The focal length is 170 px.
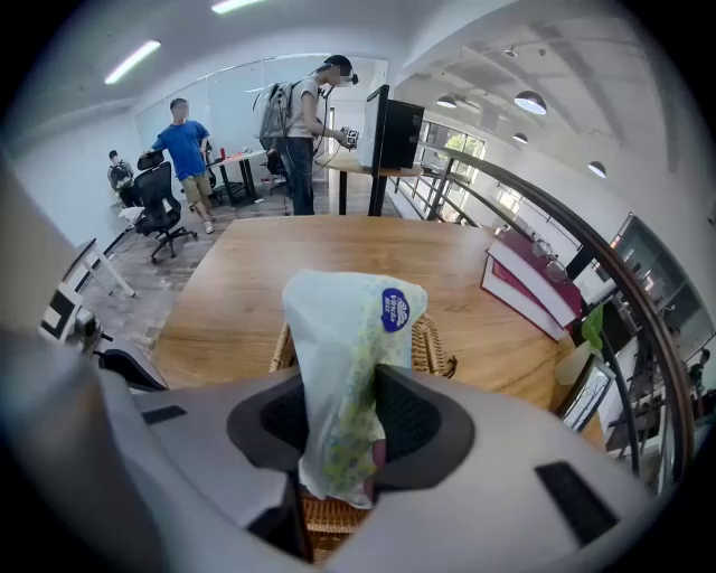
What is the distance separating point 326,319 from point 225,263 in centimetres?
40.5

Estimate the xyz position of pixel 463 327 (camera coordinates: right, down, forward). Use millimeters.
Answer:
(204, 81, 285)

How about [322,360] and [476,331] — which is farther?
[476,331]

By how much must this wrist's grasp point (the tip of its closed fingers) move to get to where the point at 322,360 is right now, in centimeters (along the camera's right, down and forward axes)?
(-1.0, -1.4, -2.6)

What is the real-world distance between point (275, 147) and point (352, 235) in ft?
8.983

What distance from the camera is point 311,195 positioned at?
4.459ft

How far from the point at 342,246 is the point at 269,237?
0.681 feet

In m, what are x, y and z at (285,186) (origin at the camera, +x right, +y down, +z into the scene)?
(-1.348, -1.880, 2.840)

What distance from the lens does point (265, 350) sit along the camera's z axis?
23.4cm

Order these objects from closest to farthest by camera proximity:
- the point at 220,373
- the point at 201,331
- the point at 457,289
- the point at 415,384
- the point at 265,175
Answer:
1. the point at 415,384
2. the point at 220,373
3. the point at 201,331
4. the point at 457,289
5. the point at 265,175

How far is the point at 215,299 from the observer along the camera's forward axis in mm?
284

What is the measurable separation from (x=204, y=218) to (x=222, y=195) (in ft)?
3.427

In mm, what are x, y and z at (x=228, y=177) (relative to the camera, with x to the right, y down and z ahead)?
(-2501, -2103, 2521)

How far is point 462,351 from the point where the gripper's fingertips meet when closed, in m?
0.249

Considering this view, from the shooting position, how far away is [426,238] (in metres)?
0.470

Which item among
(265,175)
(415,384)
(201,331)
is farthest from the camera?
(265,175)

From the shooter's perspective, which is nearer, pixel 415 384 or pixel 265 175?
pixel 415 384

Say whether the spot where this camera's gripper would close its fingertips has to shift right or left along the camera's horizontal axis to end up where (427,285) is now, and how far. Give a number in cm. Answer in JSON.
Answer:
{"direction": "right", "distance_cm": 16.1}

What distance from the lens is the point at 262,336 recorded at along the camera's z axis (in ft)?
0.818

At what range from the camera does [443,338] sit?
0.885 ft

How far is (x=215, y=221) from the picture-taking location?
6.733 feet

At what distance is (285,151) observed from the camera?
3.412ft

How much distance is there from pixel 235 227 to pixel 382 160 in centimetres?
104.4

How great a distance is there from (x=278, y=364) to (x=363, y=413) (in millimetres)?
97

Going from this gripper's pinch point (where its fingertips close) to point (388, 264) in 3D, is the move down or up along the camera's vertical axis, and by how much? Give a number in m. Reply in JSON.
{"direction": "up", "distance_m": 0.099}

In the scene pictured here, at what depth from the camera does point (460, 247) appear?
18.08 inches

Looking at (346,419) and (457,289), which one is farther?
(457,289)
